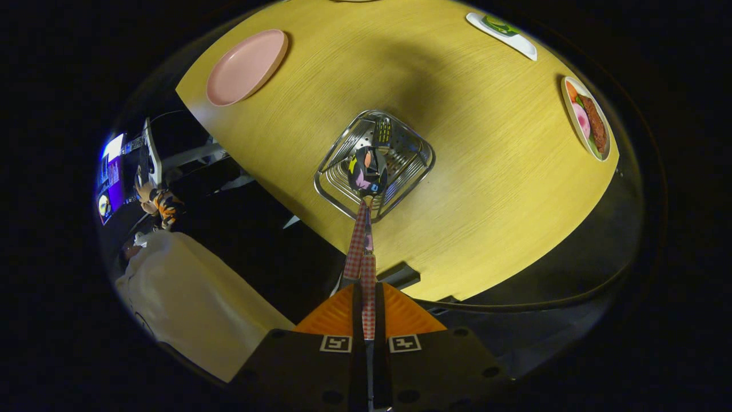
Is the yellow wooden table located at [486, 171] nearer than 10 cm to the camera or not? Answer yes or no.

No

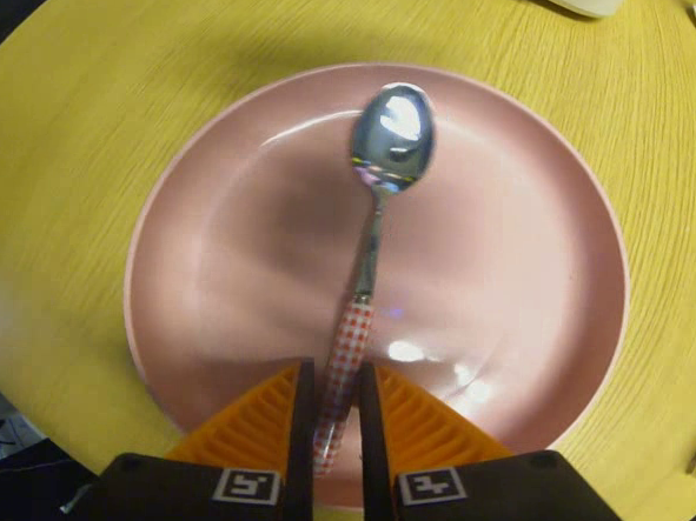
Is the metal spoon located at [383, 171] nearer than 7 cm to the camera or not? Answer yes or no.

No

